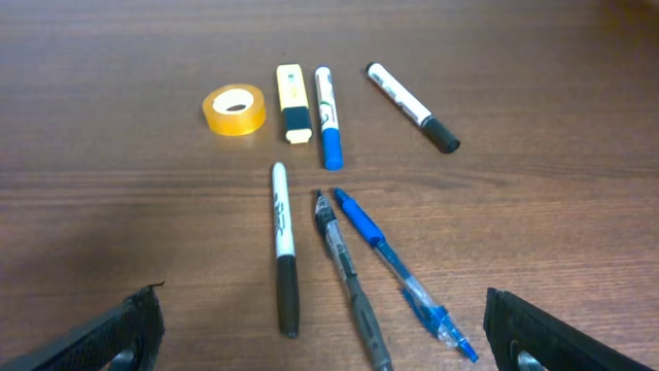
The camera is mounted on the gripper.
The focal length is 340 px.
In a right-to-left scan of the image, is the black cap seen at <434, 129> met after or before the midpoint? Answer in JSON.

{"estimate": "before"}

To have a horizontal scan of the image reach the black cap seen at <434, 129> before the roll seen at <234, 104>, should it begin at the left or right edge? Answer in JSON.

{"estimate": "right"}

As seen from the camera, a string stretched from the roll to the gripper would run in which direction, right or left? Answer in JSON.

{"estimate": "right"}

